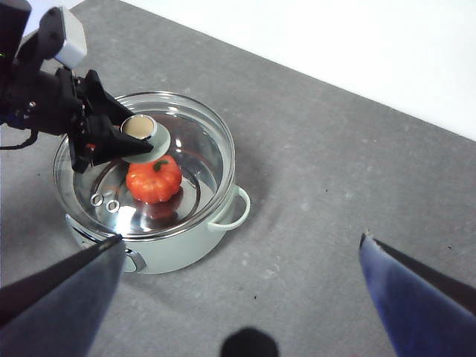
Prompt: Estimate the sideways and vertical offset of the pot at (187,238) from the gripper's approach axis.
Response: 72 mm left and 157 mm down

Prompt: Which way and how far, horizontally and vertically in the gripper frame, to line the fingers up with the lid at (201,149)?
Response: 66 mm left and 79 mm down

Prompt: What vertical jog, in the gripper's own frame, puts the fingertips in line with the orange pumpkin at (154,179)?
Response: 107 mm down

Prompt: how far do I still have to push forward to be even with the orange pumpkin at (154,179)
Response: 339 mm

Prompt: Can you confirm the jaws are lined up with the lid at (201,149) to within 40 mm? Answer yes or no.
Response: no

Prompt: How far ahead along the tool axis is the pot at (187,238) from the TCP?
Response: 258 mm

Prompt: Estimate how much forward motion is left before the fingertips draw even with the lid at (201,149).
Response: 400 mm

